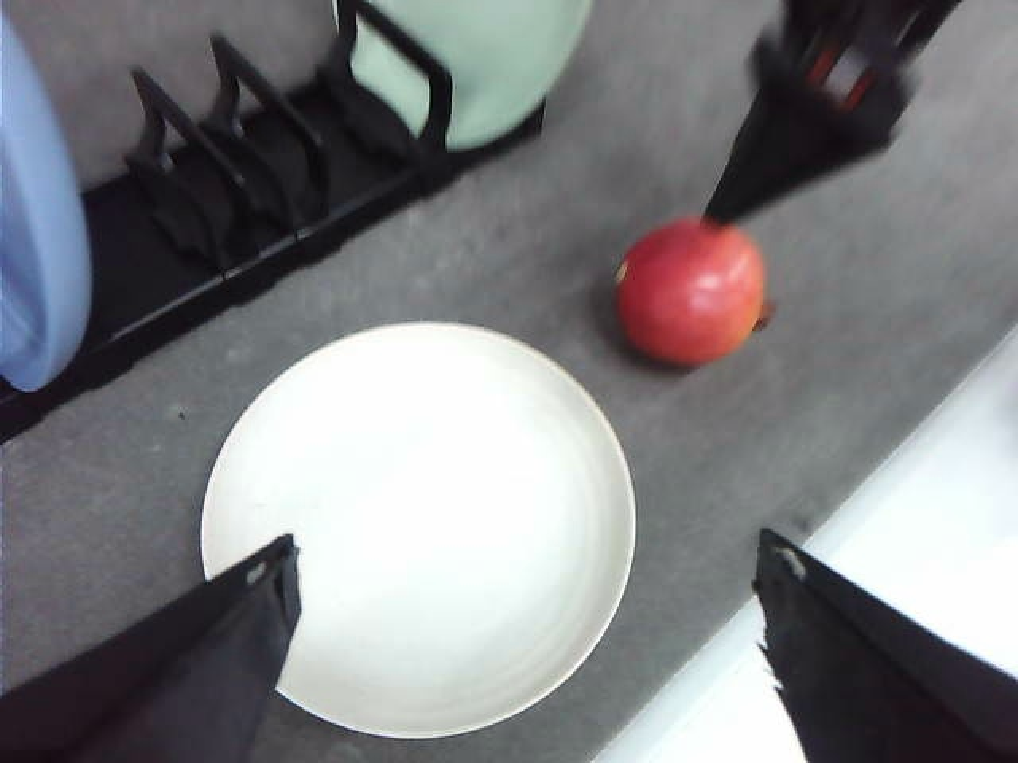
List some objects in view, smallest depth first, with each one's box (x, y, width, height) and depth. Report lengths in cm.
blue plate: [0, 17, 92, 374], 26.6 cm
white plate: [202, 323, 433, 415], 37.2 cm
red pomegranate: [616, 218, 149, 148], 37.9 cm
black dish rack: [0, 0, 544, 442], 41.4 cm
light green plate: [353, 0, 239, 149], 45.2 cm

